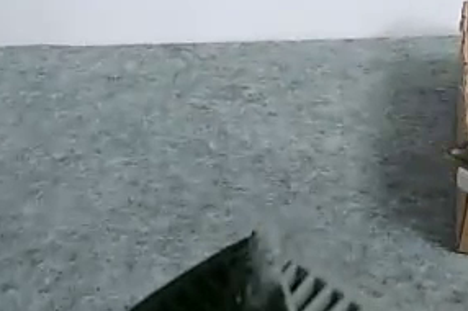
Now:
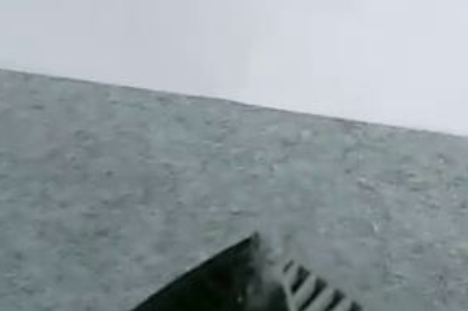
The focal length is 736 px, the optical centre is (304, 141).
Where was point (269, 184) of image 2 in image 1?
[95, 123]
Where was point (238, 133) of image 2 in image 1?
[57, 77]
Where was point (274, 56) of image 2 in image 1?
out of view
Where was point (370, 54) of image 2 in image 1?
out of view
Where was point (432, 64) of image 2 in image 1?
out of view
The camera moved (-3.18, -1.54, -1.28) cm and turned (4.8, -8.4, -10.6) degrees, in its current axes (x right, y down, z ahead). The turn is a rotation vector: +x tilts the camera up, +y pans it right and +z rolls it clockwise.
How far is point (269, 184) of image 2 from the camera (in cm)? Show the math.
Same point in image 1: (95, 123)
Lens distortion: small
Corrected for the turn = (95, 123) rotated by (-4.8, 8.4, 10.6) degrees = (208, 157)
Parallax in x = 208 − 269 = -61 px
Pixels from centre = 208 − 304 = -96 px
Depth = (focal length × move right − pixels from centre × move ahead) ÷ parallax = (736 × (-3.18) − (-96) × (-1.28)) ÷ (-61) = (-2340.48 − 122.88) ÷ (-61) = -2463.36 ÷ (-61) = 40.4 cm
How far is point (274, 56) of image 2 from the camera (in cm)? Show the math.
Same point in image 1: out of view, so can't triangulate
Estimated depth ≈ 47.9 cm
